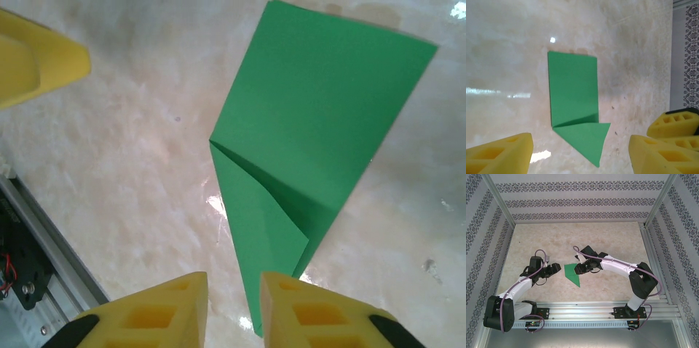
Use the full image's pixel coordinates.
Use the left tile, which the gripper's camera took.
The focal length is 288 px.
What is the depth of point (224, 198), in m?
0.19
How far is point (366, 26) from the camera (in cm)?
14.8
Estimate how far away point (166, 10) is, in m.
0.21
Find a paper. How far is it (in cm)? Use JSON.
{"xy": [320, 123], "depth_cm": 16.2}
